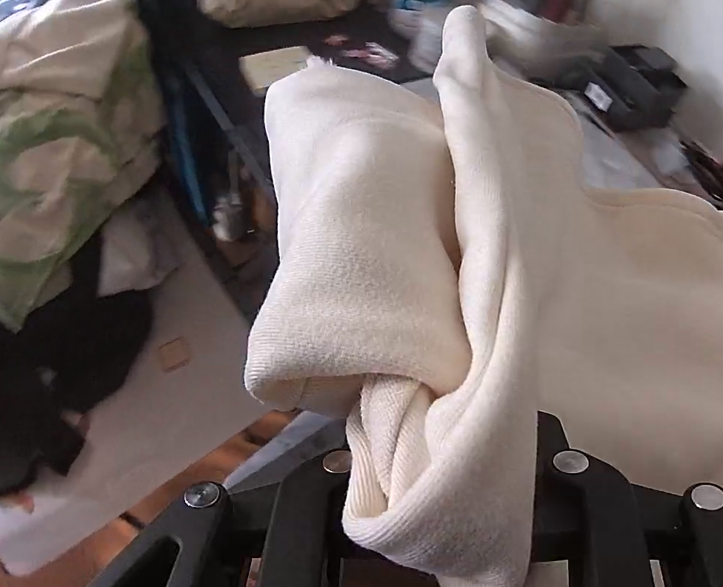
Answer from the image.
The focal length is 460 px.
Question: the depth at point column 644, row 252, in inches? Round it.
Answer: 7

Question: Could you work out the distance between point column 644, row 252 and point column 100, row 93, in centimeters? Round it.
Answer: 59

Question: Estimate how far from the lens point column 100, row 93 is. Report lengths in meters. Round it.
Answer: 0.47

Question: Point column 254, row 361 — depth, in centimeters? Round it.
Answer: 9

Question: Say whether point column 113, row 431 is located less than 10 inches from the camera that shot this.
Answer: No

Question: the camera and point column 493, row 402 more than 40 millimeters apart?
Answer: Yes

